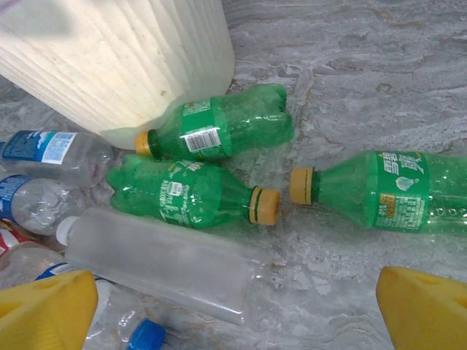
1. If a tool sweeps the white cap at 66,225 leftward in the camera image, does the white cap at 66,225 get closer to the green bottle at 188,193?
no
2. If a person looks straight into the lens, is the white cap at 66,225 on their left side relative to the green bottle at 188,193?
no
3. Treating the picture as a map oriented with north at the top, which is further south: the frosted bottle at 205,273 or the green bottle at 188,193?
the frosted bottle
